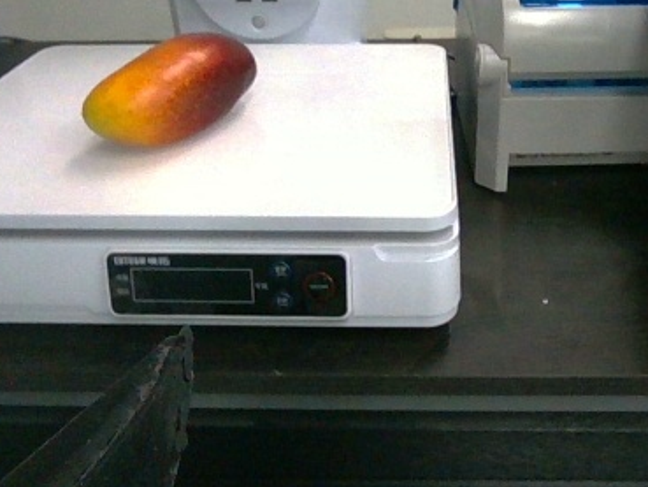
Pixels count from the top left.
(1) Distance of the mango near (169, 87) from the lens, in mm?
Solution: Approximately 430 millimetres
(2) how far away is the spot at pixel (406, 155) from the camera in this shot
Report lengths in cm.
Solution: Approximately 43.0 centimetres
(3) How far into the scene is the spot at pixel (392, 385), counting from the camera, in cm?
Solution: Approximately 40.2 centimetres
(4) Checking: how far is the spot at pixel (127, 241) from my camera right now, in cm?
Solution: Approximately 39.8 centimetres
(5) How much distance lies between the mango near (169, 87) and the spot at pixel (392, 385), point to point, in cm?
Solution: Approximately 21.8 centimetres
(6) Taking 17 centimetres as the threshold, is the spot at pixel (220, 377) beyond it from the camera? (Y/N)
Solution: Y
